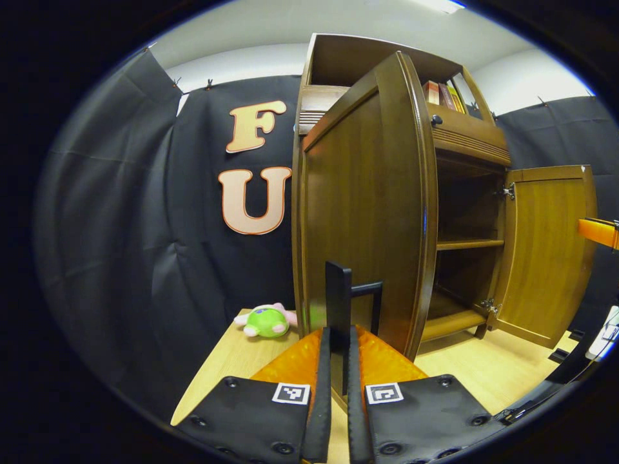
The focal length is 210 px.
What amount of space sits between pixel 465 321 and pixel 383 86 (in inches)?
26.67

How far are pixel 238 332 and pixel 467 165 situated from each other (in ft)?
2.893

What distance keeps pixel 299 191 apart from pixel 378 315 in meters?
0.268

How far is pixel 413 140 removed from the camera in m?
0.107

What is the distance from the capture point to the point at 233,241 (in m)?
0.851

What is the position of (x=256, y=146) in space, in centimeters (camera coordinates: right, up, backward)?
(-23.7, 41.1, -79.6)

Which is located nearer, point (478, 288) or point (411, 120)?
point (411, 120)

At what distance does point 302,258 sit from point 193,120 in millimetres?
1002

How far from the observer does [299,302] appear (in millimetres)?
369

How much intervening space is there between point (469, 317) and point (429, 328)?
0.159 m

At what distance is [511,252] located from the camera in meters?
0.339

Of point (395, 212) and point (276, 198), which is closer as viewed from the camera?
point (395, 212)

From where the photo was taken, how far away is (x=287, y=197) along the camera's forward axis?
829mm

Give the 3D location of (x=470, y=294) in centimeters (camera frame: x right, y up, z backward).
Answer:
(53.5, -24.5, -51.0)

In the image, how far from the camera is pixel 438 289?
0.696 meters

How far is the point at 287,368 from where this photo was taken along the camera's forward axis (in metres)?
0.080

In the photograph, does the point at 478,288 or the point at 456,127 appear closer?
the point at 456,127

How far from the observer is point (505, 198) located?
1.158 feet

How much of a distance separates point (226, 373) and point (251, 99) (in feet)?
4.059

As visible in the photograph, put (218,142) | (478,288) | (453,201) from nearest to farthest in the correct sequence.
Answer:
(478,288)
(453,201)
(218,142)

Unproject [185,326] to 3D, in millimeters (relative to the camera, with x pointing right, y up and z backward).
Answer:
(-570, -463, -707)

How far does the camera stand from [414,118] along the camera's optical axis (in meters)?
0.102

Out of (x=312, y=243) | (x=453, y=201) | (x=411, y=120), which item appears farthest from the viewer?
(x=453, y=201)
